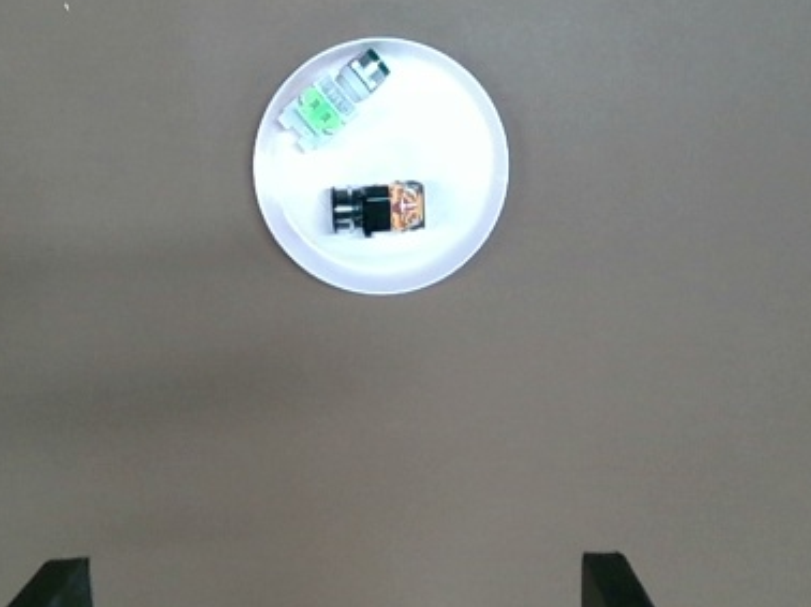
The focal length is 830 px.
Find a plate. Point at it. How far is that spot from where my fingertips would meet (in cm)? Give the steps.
Where the fingertips would meet: pixel (336, 571), depth ≈ 16.4 cm
Plate: pixel (432, 127), depth ≈ 60.9 cm
Forward = object depth − fingertip depth = 60.9 − 16.4 = 44.5 cm
Right of the fingertips ≈ 4.1 cm
Down from the fingertips ≈ -16.4 cm
Total distance = √(forward² + right² + down²) = √(44.5² + 4.1² + (-16.4)²) = 47.6 cm
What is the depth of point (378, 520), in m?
0.664
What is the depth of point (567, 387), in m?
0.656
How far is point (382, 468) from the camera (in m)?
0.657
